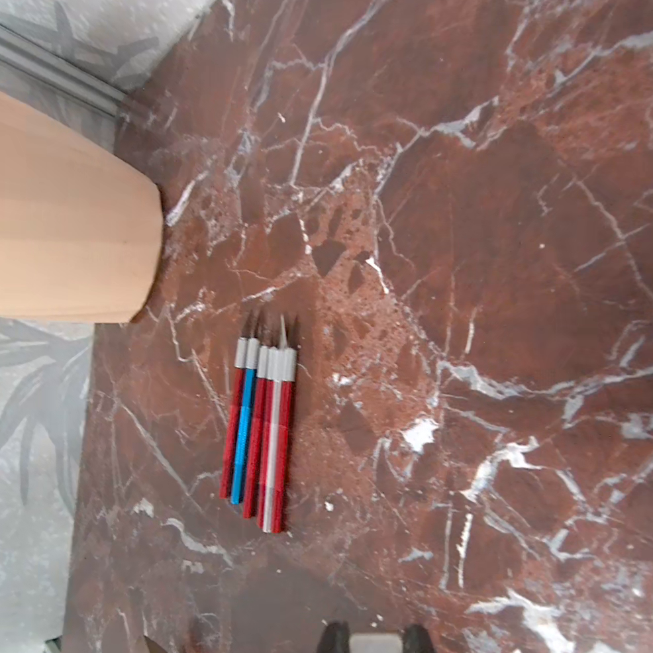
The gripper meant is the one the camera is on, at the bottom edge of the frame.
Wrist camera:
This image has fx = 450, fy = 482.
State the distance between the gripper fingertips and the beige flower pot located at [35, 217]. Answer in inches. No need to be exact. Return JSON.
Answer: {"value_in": 17}
